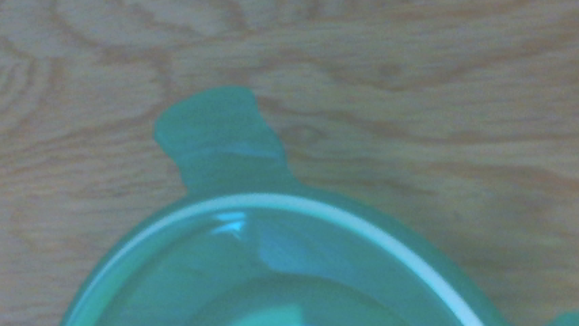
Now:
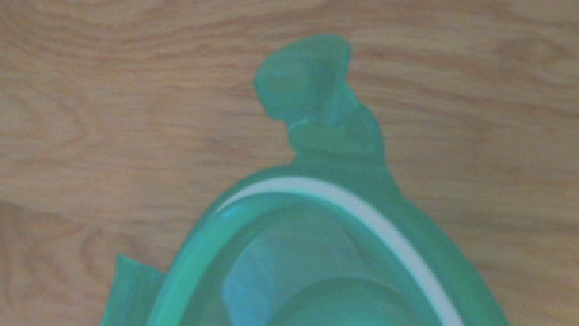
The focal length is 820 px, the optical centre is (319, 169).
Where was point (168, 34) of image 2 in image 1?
[24, 151]
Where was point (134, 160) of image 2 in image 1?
[2, 265]
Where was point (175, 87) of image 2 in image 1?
[33, 196]
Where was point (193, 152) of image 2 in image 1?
[51, 251]
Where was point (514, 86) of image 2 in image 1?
[290, 164]
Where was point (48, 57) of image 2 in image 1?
out of view
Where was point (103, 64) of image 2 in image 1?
out of view
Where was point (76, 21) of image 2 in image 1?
out of view
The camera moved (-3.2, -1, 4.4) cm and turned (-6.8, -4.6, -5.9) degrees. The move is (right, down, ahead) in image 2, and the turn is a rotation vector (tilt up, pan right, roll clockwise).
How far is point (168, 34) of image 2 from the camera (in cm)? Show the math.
In image 1: (24, 151)
Lens distortion: small
With the camera's turn undone = (24, 151) rotated by (6.8, 4.6, 5.9) degrees = (102, 28)
Disparity in x = 102 - 168 = -66 px
Pixels from centre = 102 - 319 = -217 px
Depth = (focal length · move right - pixels from centre · move ahead) / disparity = (820 · (-3.2) - (-217) · 4.4) / (-66) = (-2624 - (-954.8)) / (-66) = -1669.2 / (-66) = 25.3 cm
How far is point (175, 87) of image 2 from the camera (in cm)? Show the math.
In image 1: (33, 196)
Lens distortion: small
With the camera's turn undone = (33, 196) rotated by (6.8, 4.6, 5.9) degrees = (107, 73)
Disparity in x = 107 - 175 = -68 px
Pixels from centre = 107 - 319 = -212 px
Depth = (focal length · move right - pixels from centre · move ahead) / disparity = (820 · (-3.2) - (-212) · 4.4) / (-68) = (-2624 - (-932.8)) / (-68) = -1691.2 / (-68) = 24.9 cm
